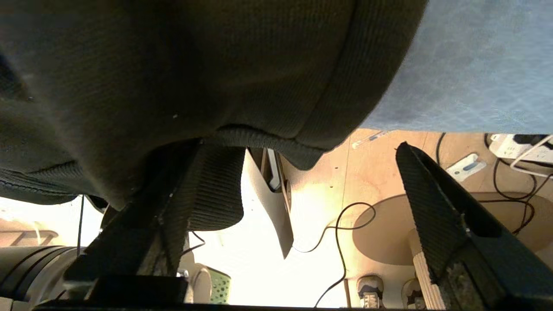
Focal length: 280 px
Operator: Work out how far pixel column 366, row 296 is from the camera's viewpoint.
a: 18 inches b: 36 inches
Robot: b
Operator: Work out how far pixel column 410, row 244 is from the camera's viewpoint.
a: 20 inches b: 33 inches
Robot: b
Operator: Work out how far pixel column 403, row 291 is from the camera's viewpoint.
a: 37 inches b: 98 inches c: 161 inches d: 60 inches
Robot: a
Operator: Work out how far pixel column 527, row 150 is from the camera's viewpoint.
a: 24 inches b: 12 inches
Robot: a
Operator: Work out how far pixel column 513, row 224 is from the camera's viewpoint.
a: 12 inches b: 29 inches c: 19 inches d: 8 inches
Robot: b
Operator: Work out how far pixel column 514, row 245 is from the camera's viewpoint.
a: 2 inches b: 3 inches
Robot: b
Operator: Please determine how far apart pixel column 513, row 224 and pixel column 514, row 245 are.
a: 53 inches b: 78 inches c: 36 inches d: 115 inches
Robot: c
